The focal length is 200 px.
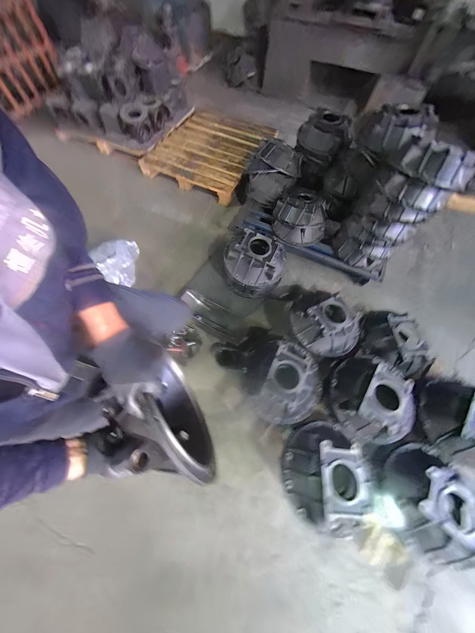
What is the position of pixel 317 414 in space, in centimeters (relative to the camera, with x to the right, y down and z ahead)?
(42.3, 52.0, 105.8)

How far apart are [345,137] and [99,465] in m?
1.995

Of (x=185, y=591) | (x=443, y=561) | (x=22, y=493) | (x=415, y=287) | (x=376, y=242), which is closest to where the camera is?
(x=22, y=493)

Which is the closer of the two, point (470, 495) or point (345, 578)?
point (470, 495)

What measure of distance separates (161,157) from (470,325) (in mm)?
2945

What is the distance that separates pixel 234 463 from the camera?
3.272ft

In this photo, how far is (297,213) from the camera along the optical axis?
136.0cm

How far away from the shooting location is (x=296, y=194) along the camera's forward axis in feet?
4.736

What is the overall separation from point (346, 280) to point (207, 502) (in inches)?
62.70

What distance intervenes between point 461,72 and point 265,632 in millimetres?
3568

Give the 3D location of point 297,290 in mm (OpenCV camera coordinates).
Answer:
(440, -190, 1456)

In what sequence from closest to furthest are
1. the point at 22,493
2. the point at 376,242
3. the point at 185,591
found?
1. the point at 22,493
2. the point at 185,591
3. the point at 376,242

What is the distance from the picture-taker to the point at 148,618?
0.767 metres

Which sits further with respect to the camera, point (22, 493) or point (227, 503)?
point (227, 503)

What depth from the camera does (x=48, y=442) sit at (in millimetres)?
340

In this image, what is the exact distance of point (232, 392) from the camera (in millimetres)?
1078

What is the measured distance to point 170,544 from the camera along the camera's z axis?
2.845 ft

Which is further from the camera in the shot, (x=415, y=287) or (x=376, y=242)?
(x=415, y=287)

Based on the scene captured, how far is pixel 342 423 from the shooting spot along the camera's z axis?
915mm

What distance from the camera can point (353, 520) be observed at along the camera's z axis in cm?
70.5

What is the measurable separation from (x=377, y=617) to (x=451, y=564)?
0.374 metres

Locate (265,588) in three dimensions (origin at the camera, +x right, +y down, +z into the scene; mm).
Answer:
(114, 1122, 824)

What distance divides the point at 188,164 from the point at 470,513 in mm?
2822
